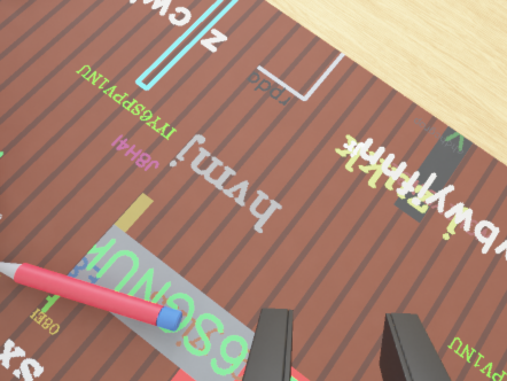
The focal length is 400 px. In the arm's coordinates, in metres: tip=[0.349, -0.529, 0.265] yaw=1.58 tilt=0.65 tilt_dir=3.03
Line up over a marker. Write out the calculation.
Marker: at (93, 295)
Going straight down, the gripper lands at: (288, 330)
Error right in the picture ≈ -0.120 m
Error up in the picture ≈ 0.015 m
Picture right, in the arm's axes = (cos(yaw), sin(yaw)) = (cos(1.58), sin(1.58)) = (-0.009, 1.000)
Picture up, in the arm's axes = (-sin(yaw), cos(yaw)) = (-1.000, -0.009)
Move = error right × picture right + error up × picture up = -0.120 × (-0.009, 1.000) + 0.015 × (-1.000, -0.009) = (-0.014, -0.120) m
New position = tip + move = (0.349, -0.529) + (-0.014, -0.120) = (0.335, -0.649) m
Length of the move = √((-0.014)² + (-0.120)²) = 0.121 m
Already lined up (within 0.02 m)? 0.121 ≥ 0.02, so no
